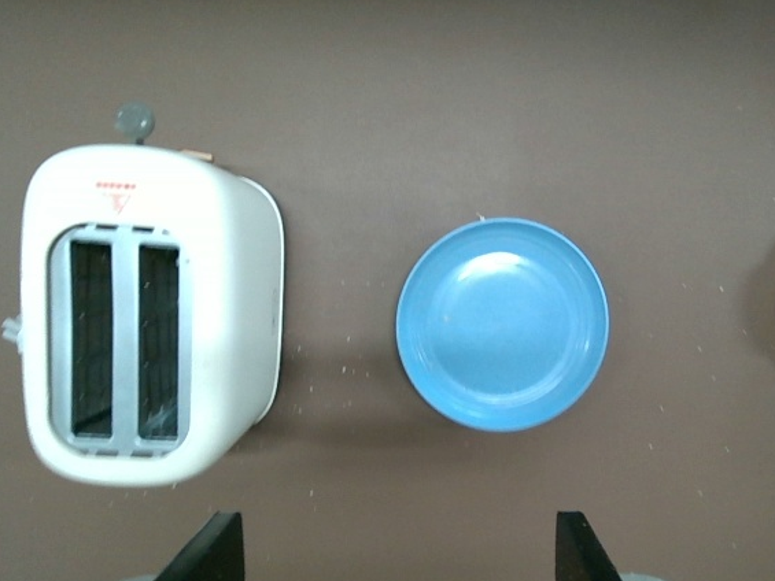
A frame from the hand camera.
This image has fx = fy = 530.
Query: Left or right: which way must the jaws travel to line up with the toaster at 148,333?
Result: left
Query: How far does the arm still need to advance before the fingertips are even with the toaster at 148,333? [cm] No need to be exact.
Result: approx. 19 centimetres
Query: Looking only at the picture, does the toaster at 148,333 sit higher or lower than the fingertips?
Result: higher
